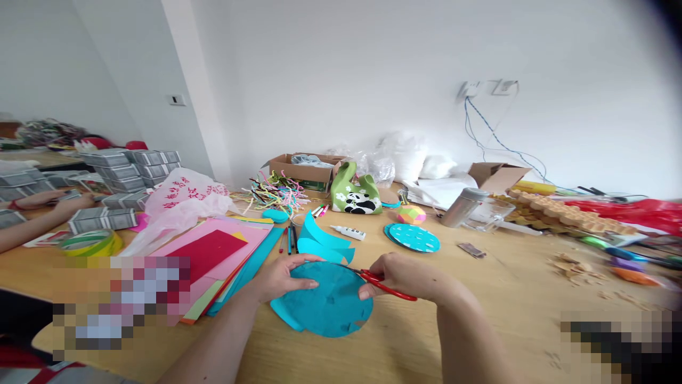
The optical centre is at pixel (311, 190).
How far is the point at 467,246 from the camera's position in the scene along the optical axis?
533 mm

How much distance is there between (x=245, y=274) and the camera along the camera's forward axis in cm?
39.2

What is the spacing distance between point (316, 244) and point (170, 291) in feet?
1.209

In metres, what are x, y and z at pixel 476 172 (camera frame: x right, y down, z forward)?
(0.939, -0.139, 0.947)

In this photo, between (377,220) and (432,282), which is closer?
(432,282)

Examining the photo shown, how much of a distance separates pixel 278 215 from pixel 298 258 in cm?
32.2

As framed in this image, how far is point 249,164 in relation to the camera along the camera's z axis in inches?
61.26

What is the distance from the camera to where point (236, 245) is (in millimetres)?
492

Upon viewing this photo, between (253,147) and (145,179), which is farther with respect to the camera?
(253,147)

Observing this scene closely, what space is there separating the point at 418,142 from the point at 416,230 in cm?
68.9

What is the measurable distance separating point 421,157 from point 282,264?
1.048 meters

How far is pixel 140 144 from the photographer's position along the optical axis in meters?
1.430

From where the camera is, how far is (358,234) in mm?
530

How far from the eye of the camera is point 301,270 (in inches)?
11.97

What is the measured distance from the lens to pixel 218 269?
0.398 meters

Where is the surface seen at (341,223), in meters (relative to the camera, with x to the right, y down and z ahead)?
(0.112, 0.160, 0.627)

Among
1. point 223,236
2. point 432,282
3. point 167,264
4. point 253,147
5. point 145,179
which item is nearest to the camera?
point 432,282

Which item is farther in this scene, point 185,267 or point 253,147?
point 253,147

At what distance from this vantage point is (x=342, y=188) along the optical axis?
0.741 meters

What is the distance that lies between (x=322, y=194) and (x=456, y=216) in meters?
0.556

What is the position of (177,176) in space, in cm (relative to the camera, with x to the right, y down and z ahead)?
(-52.7, -7.8, 65.5)

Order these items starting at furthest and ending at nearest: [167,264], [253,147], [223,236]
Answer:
[253,147] → [223,236] → [167,264]

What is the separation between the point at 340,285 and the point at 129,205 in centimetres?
82.2
